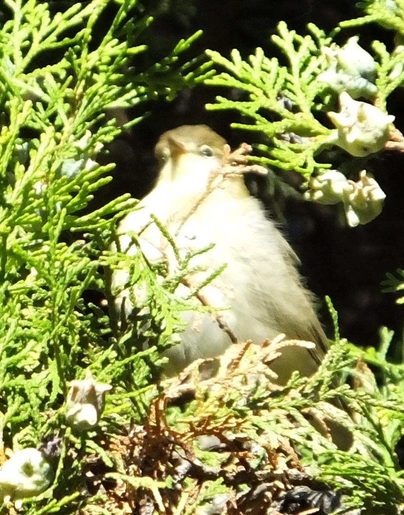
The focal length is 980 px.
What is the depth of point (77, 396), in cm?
18.2
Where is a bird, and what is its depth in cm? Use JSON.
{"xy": [235, 244], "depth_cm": 26.7}
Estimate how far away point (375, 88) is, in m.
0.205
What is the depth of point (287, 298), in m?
0.278
